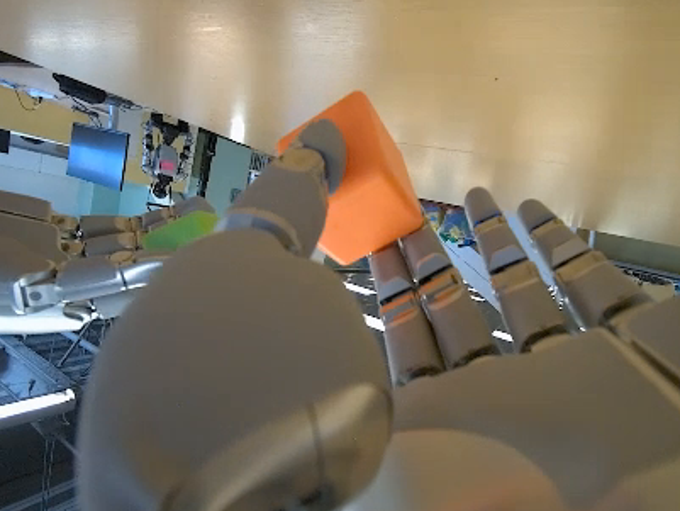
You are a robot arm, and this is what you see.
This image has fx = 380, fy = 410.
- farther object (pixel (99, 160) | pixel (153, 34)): pixel (99, 160)
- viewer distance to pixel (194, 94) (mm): 729
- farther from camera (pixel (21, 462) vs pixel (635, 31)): pixel (21, 462)
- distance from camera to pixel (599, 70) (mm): 274
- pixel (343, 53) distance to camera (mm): 379
